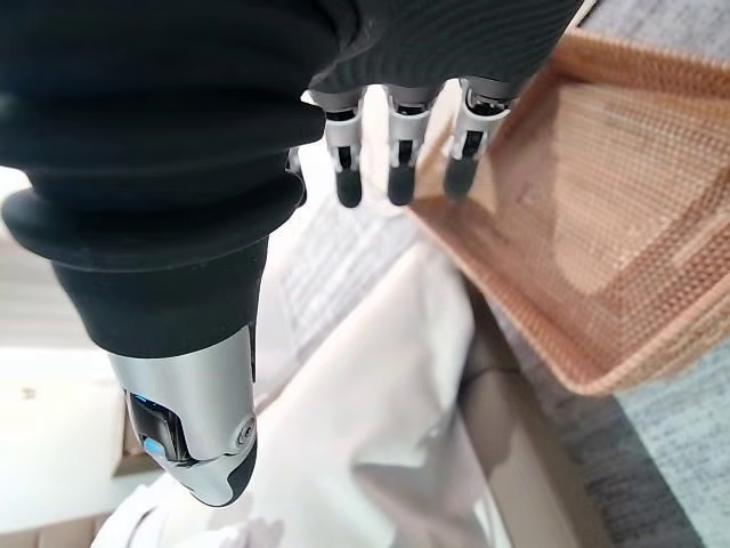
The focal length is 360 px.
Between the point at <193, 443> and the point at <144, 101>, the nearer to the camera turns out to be the point at <144, 101>.
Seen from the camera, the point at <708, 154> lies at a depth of three hundred forty-six millimetres.
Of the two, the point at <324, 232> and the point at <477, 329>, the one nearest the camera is the point at <477, 329>.
